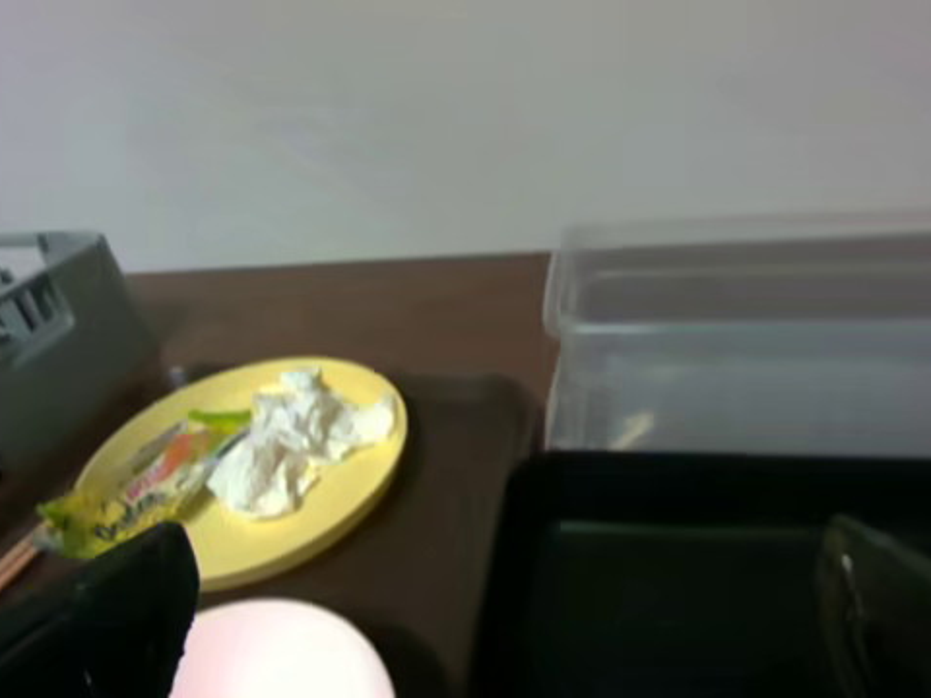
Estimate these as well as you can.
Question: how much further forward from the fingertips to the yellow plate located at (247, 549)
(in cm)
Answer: About 17.0 centimeters.

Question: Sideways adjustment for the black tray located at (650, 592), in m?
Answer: About 0.069 meters right, I think.

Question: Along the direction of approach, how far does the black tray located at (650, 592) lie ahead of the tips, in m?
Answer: Around 0.135 meters forward.

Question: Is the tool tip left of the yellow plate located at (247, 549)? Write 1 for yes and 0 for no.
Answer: 0

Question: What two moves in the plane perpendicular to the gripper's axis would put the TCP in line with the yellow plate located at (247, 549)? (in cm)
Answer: You'd move 12.4 centimeters left and 15.1 centimeters down.

